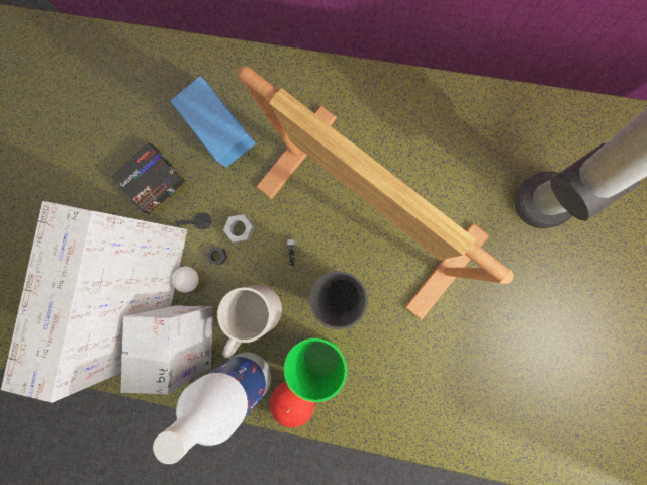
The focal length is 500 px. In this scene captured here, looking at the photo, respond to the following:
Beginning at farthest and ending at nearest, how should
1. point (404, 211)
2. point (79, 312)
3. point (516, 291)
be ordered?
point (516, 291) > point (79, 312) > point (404, 211)

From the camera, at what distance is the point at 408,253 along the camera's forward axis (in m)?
0.76

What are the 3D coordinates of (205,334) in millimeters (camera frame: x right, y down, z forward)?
(-175, 138, 746)

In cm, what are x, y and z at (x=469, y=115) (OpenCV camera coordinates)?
(22.1, -19.2, 75.7)

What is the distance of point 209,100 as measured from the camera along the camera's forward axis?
0.74 m

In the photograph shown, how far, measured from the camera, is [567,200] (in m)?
0.57

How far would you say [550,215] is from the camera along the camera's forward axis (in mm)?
706

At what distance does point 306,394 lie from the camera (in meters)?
0.68

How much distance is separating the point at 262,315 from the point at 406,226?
0.34 metres

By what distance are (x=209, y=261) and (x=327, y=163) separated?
0.33 metres

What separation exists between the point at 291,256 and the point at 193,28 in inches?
32.75

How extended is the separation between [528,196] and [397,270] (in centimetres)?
21.3

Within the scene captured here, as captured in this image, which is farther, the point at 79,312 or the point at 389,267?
the point at 389,267

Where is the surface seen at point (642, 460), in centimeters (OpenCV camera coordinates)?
(45.4, 31.0, 71.3)

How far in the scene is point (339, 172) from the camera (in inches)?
19.94

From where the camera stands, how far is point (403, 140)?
0.77 metres

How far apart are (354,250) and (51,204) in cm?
41.3

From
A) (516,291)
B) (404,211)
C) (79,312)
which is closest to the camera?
(404,211)

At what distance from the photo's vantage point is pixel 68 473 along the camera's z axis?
1.44 m

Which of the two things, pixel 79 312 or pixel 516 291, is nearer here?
pixel 79 312

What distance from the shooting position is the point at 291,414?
70.2cm

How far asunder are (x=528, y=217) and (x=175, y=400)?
0.60 meters
